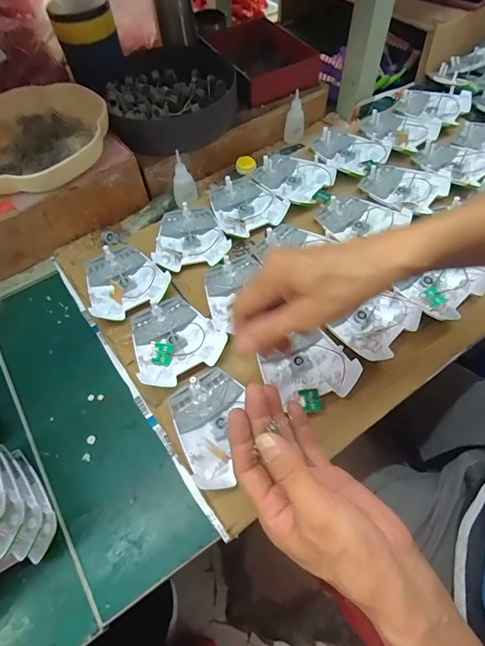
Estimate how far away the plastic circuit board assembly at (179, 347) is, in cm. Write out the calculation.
Edges: (132, 339), (228, 339)
Physical size ≈ 11.1 cm
Size in the image = 228 - 132 = 96 px
Focal length ≈ 380 px
Depth = focal length · physical size / size in the image = 380 · 11.1 / 96 = 43.9 cm
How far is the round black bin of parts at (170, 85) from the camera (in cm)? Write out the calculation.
Edges: (106, 100), (237, 100)
Physical size ≈ 20.6 cm
Size in the image = 237 - 106 = 131 px
Depth = focal length · physical size / size in the image = 380 · 20.6 / 131 = 59.8 cm
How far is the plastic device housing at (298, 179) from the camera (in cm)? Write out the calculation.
Edges: (256, 168), (333, 185)
Physical size ≈ 11.6 cm
Size in the image = √((333 - 256)² + (185 - 168)²) = 79 px
Depth = focal length · physical size / size in the image = 380 · 11.6 / 79 = 55.8 cm
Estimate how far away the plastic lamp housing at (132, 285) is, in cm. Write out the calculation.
Edges: (86, 279), (171, 279)
Physical size ≈ 11.0 cm
Size in the image = 171 - 86 = 85 px
Depth = focal length · physical size / size in the image = 380 · 11.0 / 85 = 49.2 cm
